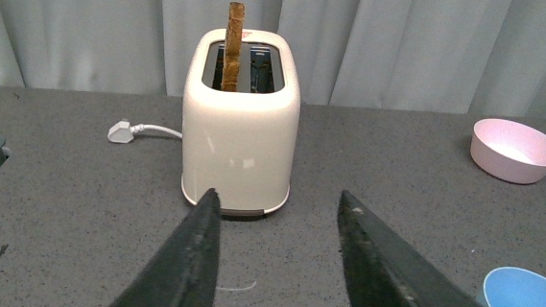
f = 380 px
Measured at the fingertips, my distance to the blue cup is 35.5 cm.
